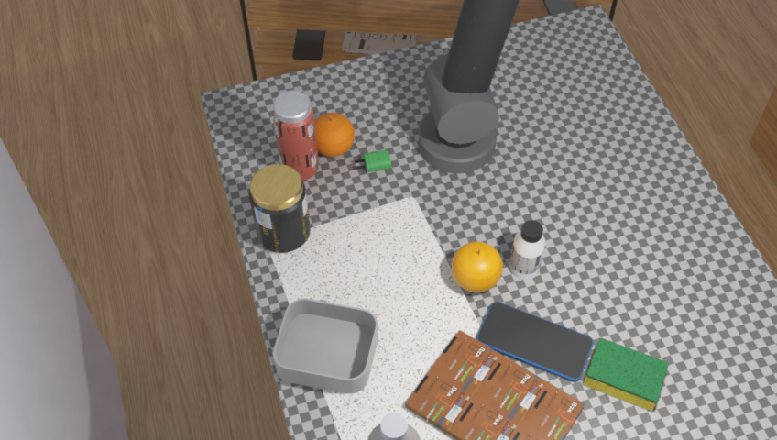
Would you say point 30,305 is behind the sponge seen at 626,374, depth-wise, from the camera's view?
Yep
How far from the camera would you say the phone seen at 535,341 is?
Approx. 1.33 m
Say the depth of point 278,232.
Approx. 1.37 m
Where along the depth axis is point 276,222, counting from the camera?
Approx. 1.35 m
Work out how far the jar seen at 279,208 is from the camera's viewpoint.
Approx. 1.33 m
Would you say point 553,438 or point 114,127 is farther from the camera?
Point 114,127
